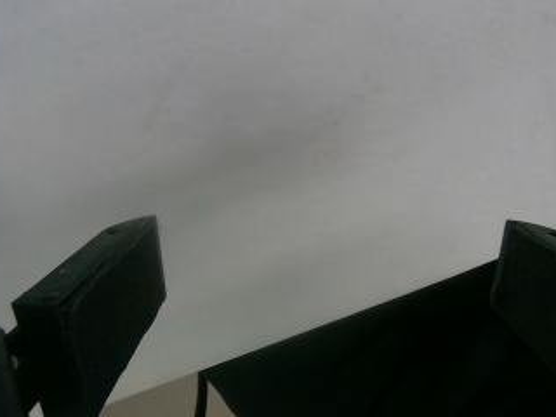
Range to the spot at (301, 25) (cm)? Maybe 13.6 cm.
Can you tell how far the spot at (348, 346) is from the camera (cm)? Somewhere near 24.2 cm.
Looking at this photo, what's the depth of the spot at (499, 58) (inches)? Its depth is about 5.7 in.
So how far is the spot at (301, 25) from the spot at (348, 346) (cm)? About 19.2 cm.
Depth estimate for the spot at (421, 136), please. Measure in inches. I'd estimate 6.1 in.
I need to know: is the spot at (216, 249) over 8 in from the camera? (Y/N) N.
